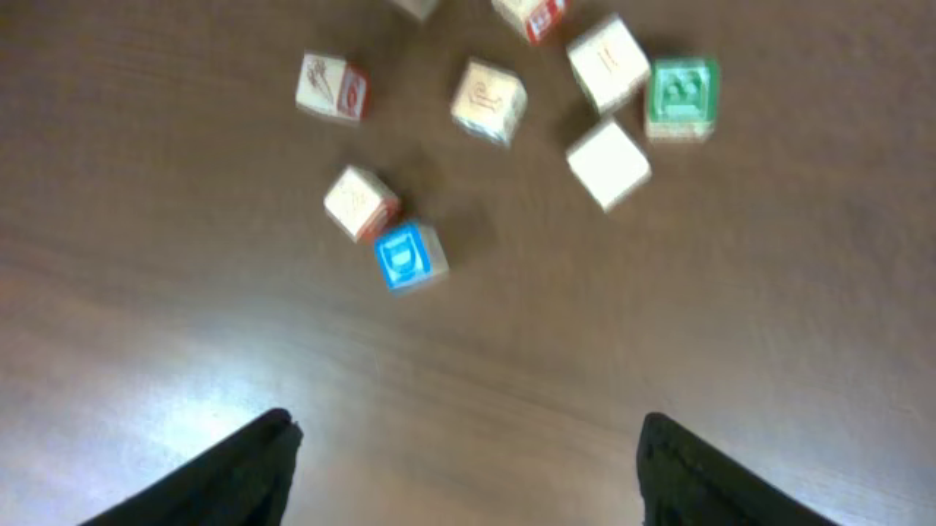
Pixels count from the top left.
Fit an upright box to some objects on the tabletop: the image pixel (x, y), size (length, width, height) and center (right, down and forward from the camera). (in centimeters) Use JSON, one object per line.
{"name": "green and white cube", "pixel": [682, 97], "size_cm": [3.6, 3.1, 3.1], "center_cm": [10.9, -8.2, 24.5]}
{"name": "white cube", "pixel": [489, 103], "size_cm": [3.6, 3.6, 3.2], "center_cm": [1.5, -8.8, 27.3]}
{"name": "blue and white cube", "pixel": [408, 256], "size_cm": [3.6, 3.2, 3.2], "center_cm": [-3.2, -0.3, 29.0]}
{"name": "white cube", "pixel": [359, 202], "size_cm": [3.7, 3.5, 3.2], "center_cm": [-6.3, -3.6, 29.8]}
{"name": "white cube", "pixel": [332, 88], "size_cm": [3.3, 3.3, 3.2], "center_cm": [-8.4, -10.9, 30.2]}

